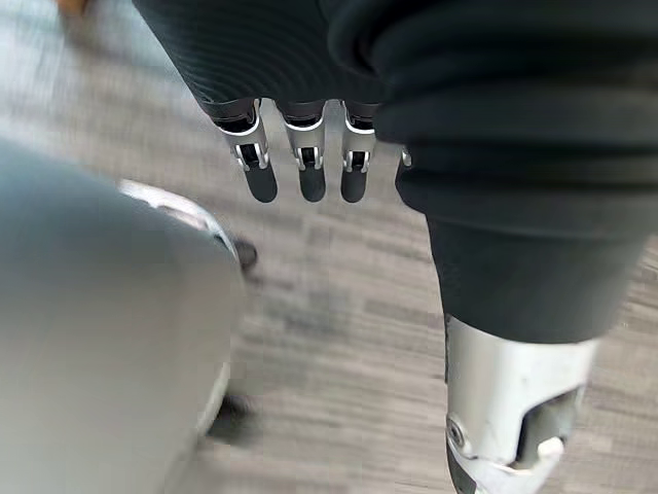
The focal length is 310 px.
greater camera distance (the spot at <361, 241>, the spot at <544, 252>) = the spot at <361, 241>
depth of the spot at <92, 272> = 4.2 inches
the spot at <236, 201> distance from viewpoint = 22.6 inches
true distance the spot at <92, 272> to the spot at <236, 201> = 19.3 inches
